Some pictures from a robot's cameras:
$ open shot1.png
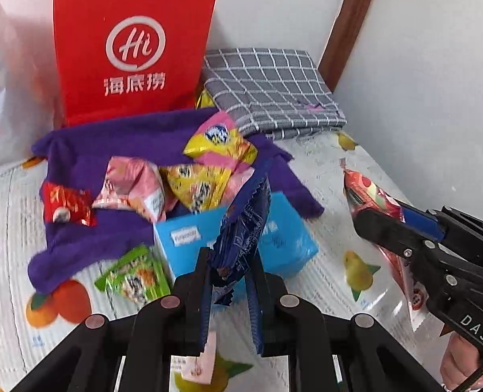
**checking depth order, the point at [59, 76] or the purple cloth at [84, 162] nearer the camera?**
the point at [59, 76]

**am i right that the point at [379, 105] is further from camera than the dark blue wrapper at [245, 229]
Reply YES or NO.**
YES

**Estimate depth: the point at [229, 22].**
43 cm

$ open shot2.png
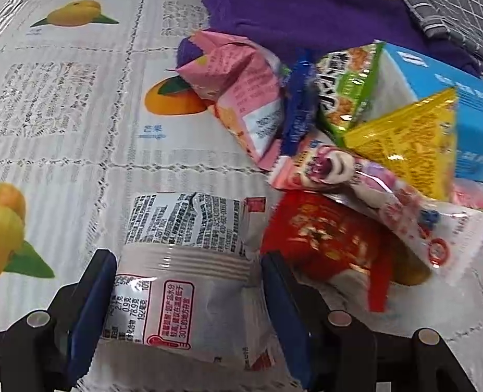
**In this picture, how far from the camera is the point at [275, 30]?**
22 cm

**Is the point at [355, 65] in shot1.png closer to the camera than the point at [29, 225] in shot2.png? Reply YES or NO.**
NO

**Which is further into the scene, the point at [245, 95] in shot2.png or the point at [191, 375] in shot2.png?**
the point at [245, 95] in shot2.png

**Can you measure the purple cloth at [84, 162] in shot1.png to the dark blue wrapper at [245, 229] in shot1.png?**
31 cm

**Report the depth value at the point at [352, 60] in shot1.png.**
61 cm

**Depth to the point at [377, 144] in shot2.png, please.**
16 cm

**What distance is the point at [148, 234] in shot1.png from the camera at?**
24 cm

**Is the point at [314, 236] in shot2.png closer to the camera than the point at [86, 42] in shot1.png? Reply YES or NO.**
YES

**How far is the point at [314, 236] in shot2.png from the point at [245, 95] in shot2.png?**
9 cm

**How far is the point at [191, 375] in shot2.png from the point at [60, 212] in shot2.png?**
10 cm

